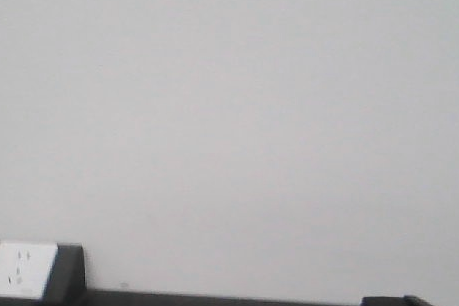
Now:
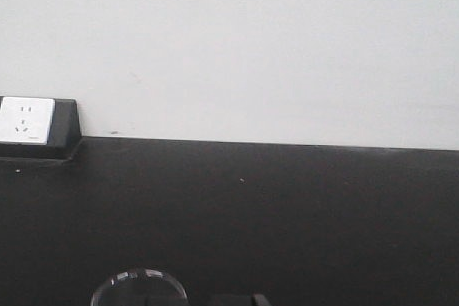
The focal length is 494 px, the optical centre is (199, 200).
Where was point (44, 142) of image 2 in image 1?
[39, 297]
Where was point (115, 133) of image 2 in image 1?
[125, 286]
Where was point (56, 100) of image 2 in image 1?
[60, 245]
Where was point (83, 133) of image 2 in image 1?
[88, 286]
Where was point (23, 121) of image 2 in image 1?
[18, 271]
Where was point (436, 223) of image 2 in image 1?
out of view
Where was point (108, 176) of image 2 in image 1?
out of view
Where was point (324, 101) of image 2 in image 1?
[375, 254]
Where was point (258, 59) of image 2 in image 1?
[295, 205]
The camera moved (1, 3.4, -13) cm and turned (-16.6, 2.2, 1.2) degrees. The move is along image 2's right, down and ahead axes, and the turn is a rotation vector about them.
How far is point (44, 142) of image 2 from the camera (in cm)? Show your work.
In image 1: (39, 297)
Lens distortion: small
With the camera's turn undone = (39, 297) rotated by (16.6, -2.2, -1.2) degrees = (21, 156)
Parallax in x = 21 - 44 = -23 px
Pixels from centre = 21 - 199 = -178 px
Depth = (focal length * move right - pixels from centre * move ahead) / parallax = (494 * 1 - (-178) * (-13)) / (-23) = (494 - 2314) / (-23) = -1820 / (-23) = 79.1 cm
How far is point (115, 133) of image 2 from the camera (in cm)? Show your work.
In image 1: (125, 286)
Lens distortion: small
With the camera's turn undone = (125, 286) rotated by (16.6, -2.2, -1.2) degrees = (106, 144)
Parallax in y = 144 - 133 = 11 px
Pixels from centre = 144 - 200 = -56 px
Depth = (focal length * move down - pixels from centre * move ahead) / parallax = (494 * 3.4 - (-56) * (-13)) / 11 = (1679.6 - 728) / 11 = 951.6 / 11 = 86.5 cm
